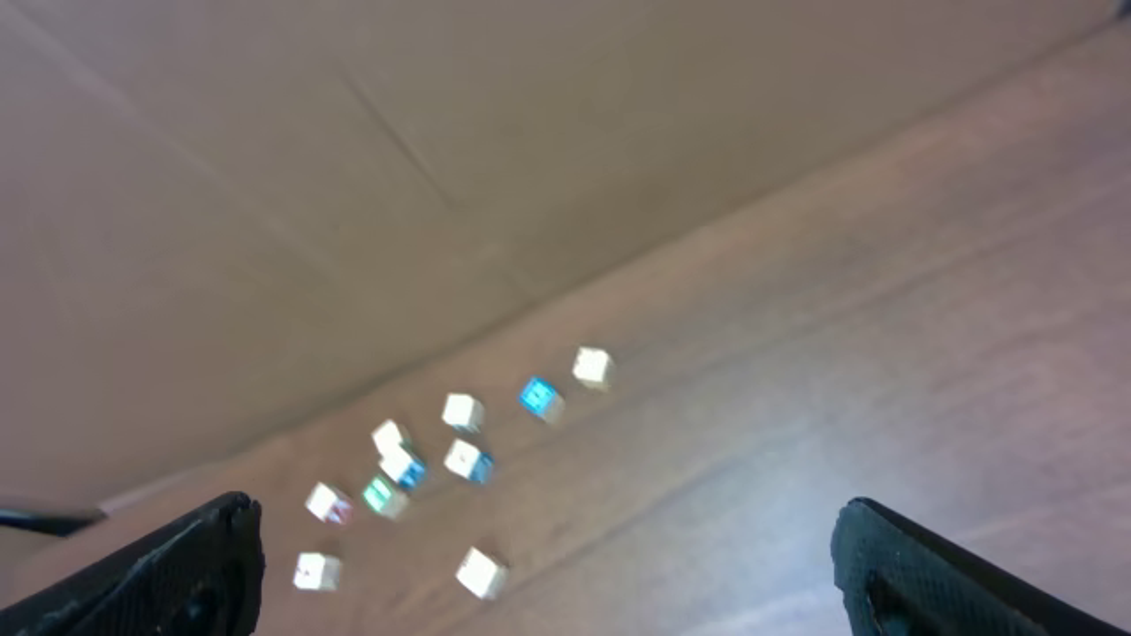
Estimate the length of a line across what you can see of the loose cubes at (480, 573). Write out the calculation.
Real size: about 4.2 cm
Edges: (462, 562), (500, 587)
Apparent size = sqrt((500 - 462)^2 + (587 - 562)^2) = 45 px
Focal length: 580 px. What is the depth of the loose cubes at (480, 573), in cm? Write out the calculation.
Depth = focal length * real size / apparent size = 580 * 4.2 / 45 = 54.1 cm
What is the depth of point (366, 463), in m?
0.68
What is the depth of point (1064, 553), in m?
0.39
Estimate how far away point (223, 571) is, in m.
0.08
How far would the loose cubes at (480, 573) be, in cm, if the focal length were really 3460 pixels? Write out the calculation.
Depth = focal length * real size / apparent size = 3460 * 4.2 / 45 = 322.9 cm
